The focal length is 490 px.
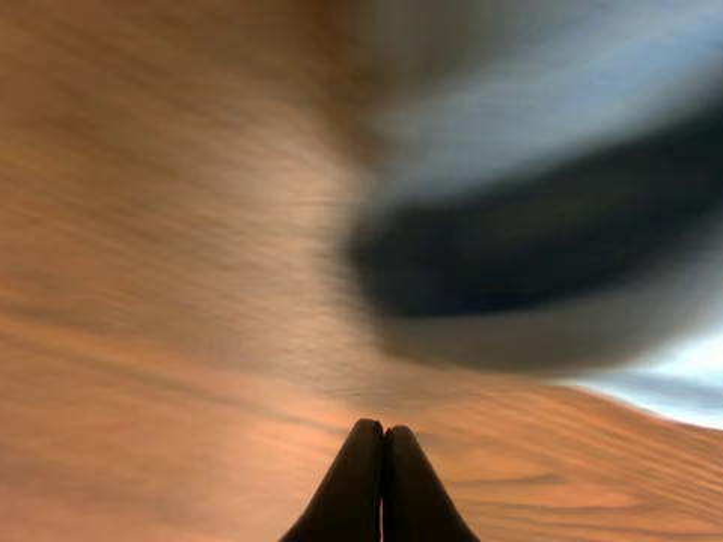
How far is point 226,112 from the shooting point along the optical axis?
7.2 cm

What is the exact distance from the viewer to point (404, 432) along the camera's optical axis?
8.6cm

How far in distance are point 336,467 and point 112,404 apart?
3.52 inches

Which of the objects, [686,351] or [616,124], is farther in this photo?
[686,351]

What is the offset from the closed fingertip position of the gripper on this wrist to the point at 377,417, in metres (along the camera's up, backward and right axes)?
(-0.002, -0.026, 0.000)

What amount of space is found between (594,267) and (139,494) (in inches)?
6.81

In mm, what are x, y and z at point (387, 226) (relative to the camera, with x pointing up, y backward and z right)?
(7, -81, 4)

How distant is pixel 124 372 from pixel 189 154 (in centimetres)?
7.0

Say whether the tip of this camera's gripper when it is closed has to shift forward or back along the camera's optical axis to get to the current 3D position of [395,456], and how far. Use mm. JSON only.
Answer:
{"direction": "back", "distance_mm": 19}

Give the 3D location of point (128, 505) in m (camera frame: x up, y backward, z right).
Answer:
(-0.088, -0.186, -0.087)

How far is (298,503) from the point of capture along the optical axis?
0.537 feet

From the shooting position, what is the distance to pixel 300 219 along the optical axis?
8.3cm

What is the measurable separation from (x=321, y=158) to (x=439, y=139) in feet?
0.060

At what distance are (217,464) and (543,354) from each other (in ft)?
0.348

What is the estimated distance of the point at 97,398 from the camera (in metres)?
0.134

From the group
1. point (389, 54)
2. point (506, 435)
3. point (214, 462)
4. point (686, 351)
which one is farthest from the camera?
point (214, 462)

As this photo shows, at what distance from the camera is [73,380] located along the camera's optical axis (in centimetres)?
12.9

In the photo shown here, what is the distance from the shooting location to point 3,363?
12.9 cm

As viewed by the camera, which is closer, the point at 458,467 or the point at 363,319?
the point at 363,319

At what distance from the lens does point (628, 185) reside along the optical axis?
69 mm

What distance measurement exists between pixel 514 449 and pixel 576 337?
44mm

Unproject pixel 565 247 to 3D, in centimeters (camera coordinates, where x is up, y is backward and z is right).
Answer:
(0.4, -7.8, 3.3)

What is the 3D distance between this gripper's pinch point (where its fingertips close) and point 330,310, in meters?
0.028

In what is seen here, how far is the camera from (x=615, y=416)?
0.348 ft

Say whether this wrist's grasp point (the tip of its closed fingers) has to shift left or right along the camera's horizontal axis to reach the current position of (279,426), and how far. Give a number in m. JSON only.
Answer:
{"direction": "left", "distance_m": 0.025}

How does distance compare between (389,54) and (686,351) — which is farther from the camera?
(686,351)

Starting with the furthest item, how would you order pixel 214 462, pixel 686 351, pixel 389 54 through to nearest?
pixel 214 462 > pixel 686 351 > pixel 389 54
